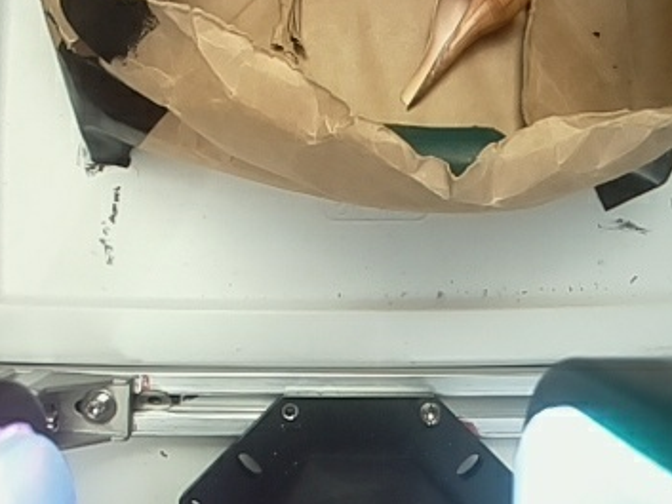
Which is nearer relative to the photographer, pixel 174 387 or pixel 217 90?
pixel 217 90

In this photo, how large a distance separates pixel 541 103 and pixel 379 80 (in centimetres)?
7.4

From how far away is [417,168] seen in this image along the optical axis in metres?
0.174

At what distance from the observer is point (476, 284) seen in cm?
29.7

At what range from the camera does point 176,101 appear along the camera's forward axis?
0.577ft

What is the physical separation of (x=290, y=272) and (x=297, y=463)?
83 mm

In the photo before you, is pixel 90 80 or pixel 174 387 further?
pixel 174 387

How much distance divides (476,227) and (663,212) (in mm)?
89

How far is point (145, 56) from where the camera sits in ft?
0.551

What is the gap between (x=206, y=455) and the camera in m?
0.295

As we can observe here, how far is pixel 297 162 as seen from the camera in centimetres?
18.3

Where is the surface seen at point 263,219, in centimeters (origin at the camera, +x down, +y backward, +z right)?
(-1.5, -29.0, -3.3)

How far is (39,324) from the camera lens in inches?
11.06

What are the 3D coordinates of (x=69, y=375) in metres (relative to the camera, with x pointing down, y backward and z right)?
(0.058, -0.285, -0.123)

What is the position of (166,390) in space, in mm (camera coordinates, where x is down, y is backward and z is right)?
(65, -288, -77)

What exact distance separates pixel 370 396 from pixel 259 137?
15.4cm

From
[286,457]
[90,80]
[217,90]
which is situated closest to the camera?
[217,90]

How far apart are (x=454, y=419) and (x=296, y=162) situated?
15.6cm

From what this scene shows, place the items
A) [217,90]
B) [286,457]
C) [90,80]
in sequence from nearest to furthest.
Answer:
[217,90] → [90,80] → [286,457]

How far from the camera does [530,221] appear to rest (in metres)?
0.299

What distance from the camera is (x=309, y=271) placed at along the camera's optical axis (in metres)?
0.291

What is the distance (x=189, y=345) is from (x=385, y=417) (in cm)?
9.4
